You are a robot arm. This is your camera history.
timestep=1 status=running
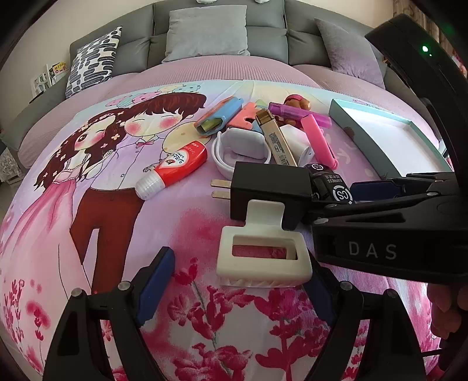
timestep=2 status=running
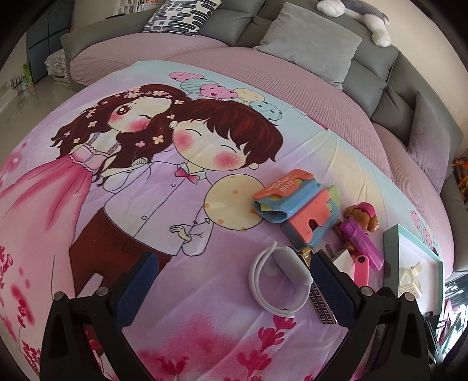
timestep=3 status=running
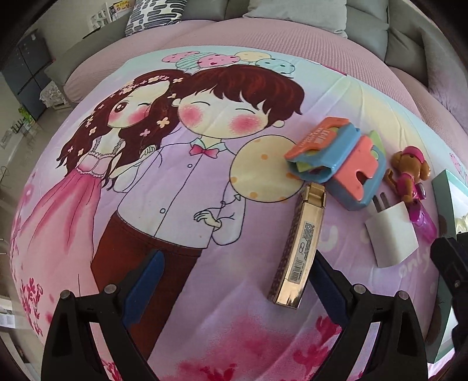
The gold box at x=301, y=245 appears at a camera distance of 9.7 cm.
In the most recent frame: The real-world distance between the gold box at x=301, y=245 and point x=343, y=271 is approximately 4.6 cm.
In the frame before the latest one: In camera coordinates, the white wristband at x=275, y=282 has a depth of 14.2 cm.
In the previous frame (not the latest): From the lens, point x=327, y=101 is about 39.9 cm away.
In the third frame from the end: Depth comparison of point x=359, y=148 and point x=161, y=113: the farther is point x=161, y=113.
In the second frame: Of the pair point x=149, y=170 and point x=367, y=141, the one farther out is point x=367, y=141.
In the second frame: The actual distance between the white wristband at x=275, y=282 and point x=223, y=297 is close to 4.7 cm.
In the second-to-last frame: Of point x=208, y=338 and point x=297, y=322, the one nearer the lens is point x=208, y=338.
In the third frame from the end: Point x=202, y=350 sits 7.7 cm from the camera.
